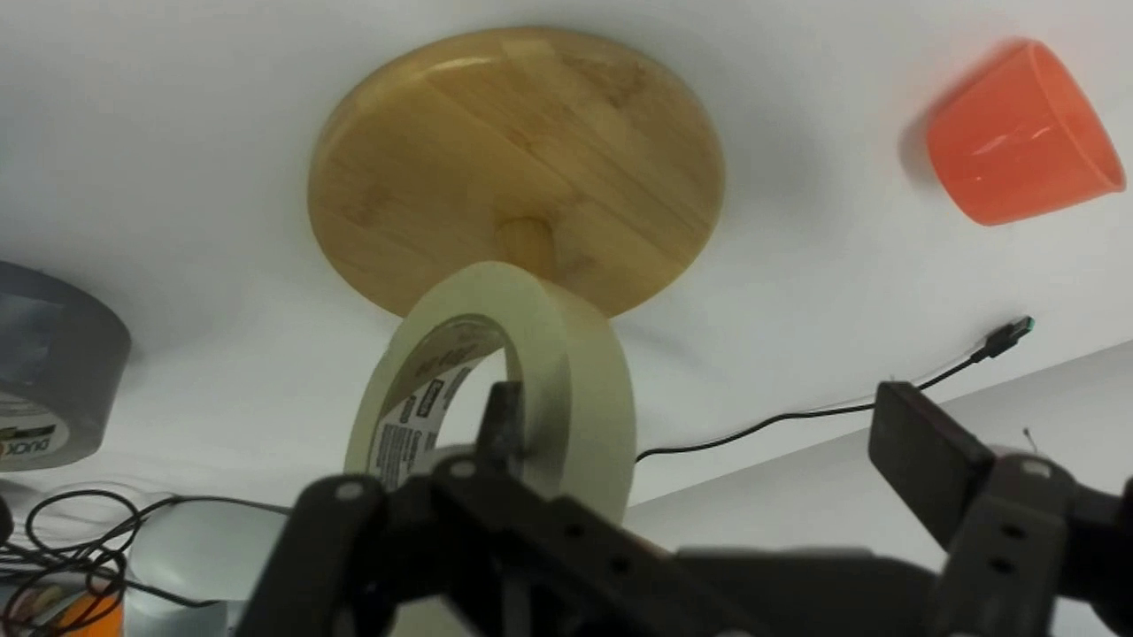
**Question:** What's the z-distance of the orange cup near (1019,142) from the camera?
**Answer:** approximately 222 mm

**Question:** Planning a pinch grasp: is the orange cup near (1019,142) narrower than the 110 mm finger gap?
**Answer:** yes

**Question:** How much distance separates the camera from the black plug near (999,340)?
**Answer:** approximately 429 mm

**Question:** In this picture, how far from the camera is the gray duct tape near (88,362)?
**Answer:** approximately 272 mm

